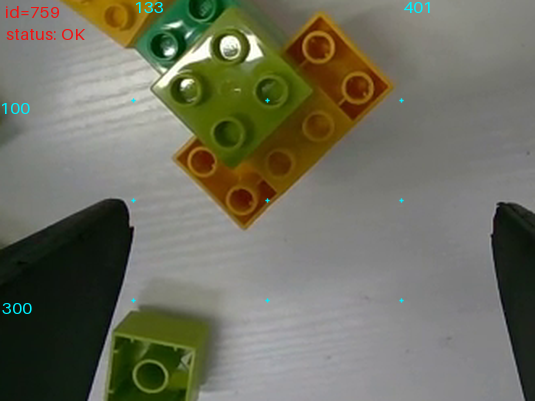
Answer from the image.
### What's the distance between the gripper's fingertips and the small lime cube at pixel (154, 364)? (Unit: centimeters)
12.8

